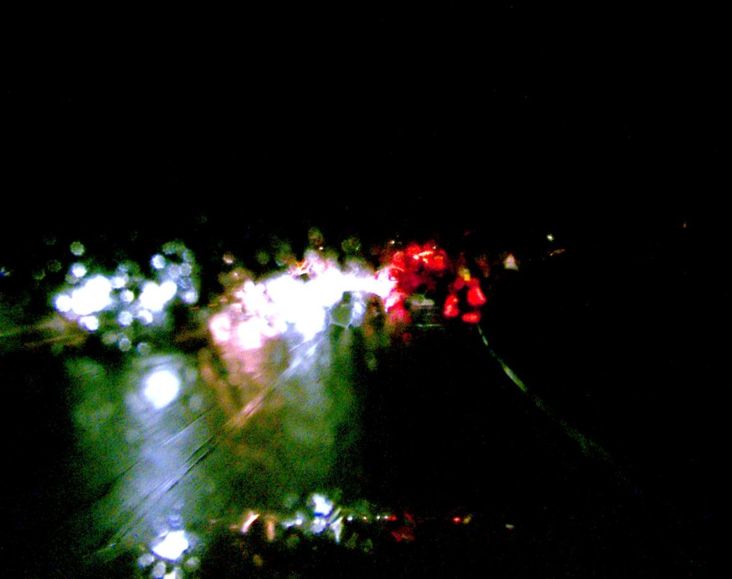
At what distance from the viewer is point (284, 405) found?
7.46m

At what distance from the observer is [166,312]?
1451 centimetres

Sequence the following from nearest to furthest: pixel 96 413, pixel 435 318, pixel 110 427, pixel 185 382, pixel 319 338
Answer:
pixel 110 427 < pixel 96 413 < pixel 185 382 < pixel 435 318 < pixel 319 338

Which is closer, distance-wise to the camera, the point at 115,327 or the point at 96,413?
the point at 96,413

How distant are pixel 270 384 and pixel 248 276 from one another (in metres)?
16.8

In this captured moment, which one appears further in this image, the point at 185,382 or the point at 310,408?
the point at 185,382

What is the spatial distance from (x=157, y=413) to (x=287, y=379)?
226cm

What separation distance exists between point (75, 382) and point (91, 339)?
5.43 m

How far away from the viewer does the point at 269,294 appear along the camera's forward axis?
25254 millimetres

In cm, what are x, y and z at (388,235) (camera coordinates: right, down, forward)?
(48, -121, 1392)

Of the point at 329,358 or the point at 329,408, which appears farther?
the point at 329,358

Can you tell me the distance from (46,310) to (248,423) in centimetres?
991

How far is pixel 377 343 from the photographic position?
1392 centimetres

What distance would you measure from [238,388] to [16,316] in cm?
765

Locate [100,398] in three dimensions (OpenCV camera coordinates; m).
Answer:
(-3.35, 1.35, 7.84)

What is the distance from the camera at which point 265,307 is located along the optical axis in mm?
25344

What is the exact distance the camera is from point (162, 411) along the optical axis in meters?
7.12

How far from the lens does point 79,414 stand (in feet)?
22.4

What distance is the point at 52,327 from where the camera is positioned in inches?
584

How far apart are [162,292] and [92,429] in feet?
28.5

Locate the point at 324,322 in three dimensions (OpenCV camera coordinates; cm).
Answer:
(-145, 111, 2088)

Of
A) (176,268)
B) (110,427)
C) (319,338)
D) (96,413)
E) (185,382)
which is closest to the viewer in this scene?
(110,427)

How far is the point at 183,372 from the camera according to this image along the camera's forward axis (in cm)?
1010
